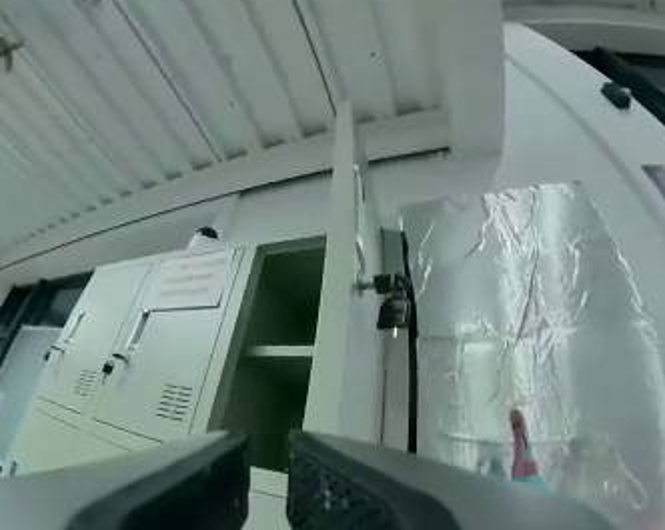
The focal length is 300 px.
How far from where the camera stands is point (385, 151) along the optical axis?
4.697 feet

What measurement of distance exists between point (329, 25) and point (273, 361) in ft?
4.508

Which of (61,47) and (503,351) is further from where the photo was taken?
(61,47)

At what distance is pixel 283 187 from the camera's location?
1.583m

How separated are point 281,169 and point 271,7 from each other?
2.509ft

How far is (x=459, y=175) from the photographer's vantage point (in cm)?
129.8

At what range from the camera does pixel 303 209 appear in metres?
1.419

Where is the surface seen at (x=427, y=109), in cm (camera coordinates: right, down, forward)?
(49.8, -77.3, 145.3)

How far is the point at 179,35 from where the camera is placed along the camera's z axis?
1.110m

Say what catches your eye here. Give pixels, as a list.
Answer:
- door (347, 293)

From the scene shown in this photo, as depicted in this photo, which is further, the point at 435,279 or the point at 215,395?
the point at 435,279

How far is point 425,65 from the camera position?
1280 mm

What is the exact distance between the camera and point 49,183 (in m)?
1.721

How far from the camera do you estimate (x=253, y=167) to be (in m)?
1.589

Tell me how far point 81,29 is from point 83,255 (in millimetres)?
1824

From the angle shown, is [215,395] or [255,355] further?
[255,355]

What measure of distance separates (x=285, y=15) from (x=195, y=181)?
1067mm

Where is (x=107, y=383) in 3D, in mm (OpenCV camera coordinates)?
(-460, 252, 491)
